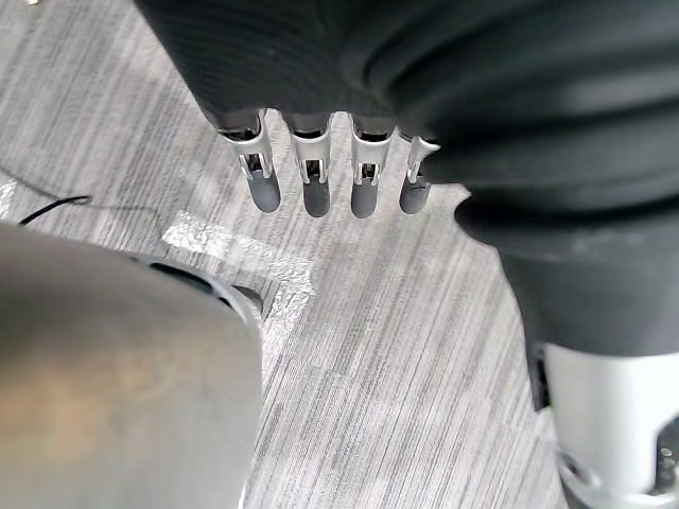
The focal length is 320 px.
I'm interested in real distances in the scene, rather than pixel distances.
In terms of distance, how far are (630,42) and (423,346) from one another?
62.4cm

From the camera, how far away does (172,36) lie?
0.063 meters

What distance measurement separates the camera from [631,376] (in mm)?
45

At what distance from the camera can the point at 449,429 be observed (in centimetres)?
64.7

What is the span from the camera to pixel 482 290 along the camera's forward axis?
0.640 metres

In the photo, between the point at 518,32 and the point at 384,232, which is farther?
the point at 384,232

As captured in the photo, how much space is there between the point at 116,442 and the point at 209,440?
36 millimetres

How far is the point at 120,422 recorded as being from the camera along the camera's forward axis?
0.070 m

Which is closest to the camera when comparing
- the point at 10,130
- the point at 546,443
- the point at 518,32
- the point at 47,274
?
the point at 518,32

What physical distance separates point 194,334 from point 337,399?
1.753 ft

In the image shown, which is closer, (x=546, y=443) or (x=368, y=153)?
(x=368, y=153)

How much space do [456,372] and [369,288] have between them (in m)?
0.254

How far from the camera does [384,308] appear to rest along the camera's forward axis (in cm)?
59.3

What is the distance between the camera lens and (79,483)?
6.1cm

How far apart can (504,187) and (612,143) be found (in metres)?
0.014

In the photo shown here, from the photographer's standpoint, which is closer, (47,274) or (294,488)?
(47,274)

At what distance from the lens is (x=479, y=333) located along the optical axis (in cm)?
64.7

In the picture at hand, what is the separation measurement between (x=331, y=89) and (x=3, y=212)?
63.7cm

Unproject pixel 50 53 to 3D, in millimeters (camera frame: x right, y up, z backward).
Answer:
(-438, 311, -465)

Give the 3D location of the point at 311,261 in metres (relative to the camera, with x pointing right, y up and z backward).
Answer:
(-0.063, 0.005, -0.556)

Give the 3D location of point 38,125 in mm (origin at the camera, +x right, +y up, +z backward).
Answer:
(-454, 204, -467)

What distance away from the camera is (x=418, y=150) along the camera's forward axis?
0.380 ft

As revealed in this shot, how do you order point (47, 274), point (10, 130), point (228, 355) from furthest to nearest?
point (10, 130) > point (228, 355) > point (47, 274)
